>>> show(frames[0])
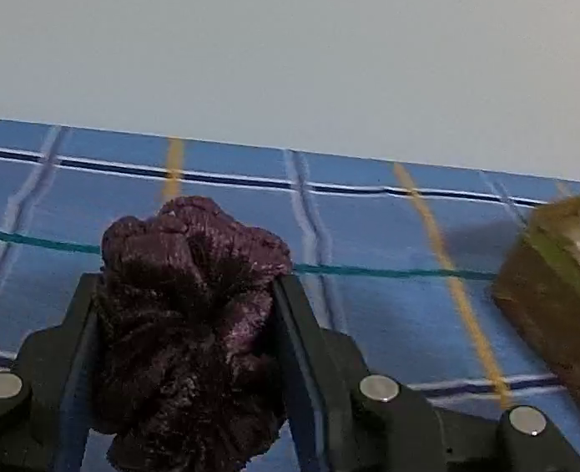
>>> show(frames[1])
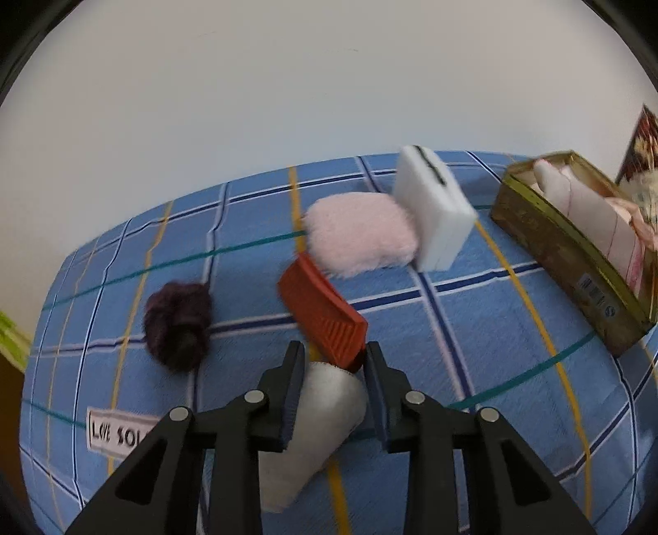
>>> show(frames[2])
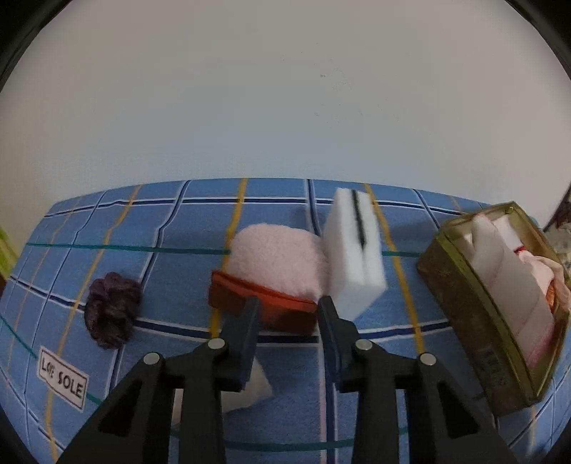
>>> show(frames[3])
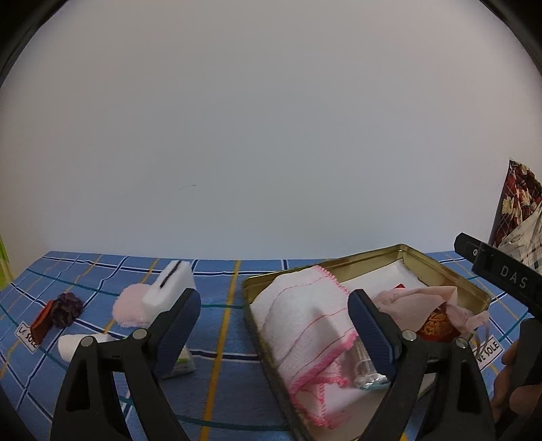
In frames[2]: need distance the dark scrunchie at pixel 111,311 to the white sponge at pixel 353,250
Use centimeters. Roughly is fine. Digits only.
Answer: 18
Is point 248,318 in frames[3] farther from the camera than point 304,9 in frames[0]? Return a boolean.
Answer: False
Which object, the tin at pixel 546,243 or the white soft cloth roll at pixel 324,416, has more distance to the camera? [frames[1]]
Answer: tin
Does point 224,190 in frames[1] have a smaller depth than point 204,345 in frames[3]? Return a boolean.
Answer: False
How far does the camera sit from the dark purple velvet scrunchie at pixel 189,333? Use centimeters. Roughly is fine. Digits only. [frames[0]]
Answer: 11
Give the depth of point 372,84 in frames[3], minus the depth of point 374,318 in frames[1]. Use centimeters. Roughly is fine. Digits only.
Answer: 10
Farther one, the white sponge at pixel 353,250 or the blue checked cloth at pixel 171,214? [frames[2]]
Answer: blue checked cloth
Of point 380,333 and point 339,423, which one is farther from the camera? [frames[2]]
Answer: point 380,333
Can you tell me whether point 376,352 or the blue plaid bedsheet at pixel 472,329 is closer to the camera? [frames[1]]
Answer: point 376,352
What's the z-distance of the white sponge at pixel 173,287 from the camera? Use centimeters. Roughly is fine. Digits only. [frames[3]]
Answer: 20
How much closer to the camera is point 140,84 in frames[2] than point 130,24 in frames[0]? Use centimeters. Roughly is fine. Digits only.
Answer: 14
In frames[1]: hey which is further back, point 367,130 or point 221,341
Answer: point 367,130
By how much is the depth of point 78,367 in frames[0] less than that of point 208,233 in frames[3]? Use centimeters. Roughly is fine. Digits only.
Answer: 26
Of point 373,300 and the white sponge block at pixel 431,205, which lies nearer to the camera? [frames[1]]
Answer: white sponge block at pixel 431,205
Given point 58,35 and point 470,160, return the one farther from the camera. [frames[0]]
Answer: point 470,160
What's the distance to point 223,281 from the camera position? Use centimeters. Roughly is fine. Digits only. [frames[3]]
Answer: 31
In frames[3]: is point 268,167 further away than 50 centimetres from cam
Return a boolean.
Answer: False
